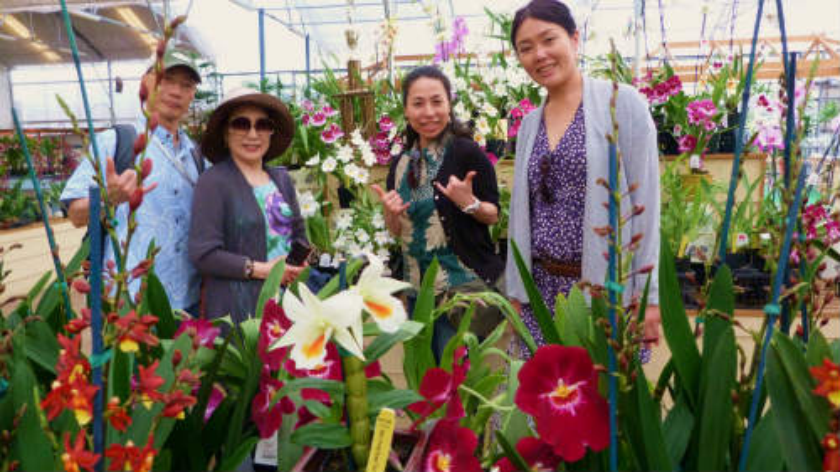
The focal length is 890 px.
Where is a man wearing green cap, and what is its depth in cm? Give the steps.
Pixel: (158, 183)
Edges: (172, 49), (172, 304)
Size in pixels = 304 − 49 = 255 px
True size ≈ 98.7 cm
Distance from the camera = focal length × true size ÷ size in pixels = 890 × 98.7 ÷ 255 = 344.5 cm
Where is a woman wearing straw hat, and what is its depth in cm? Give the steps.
Pixel: (244, 204)
Edges: (234, 319), (254, 91)
Size in pixels = √((254 − 234)² + (319 − 91)²) = 229 px
True size ≈ 88.7 cm
Distance from the camera = focal length × true size ÷ size in pixels = 890 × 88.7 ÷ 229 = 344.7 cm
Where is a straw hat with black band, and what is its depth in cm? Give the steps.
Pixel: (242, 99)
Edges: (204, 135), (291, 115)
Size in pixels = √((291 − 204)² + (135 − 115)²) = 89 px
True size ≈ 35.7 cm
Distance from the camera = focal length × true size ÷ size in pixels = 890 × 35.7 ÷ 89 = 357.0 cm
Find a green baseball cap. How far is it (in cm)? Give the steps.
Pixel: (180, 61)
Edges: (153, 57), (200, 74)
Size in pixels = √((200 − 153)² + (74 − 57)²) = 50 px
True size ≈ 19.1 cm
Distance from the camera = focal length × true size ÷ size in pixels = 890 × 19.1 ÷ 50 = 340.0 cm
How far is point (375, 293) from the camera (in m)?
1.89
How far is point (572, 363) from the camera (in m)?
1.87
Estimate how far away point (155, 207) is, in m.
3.40
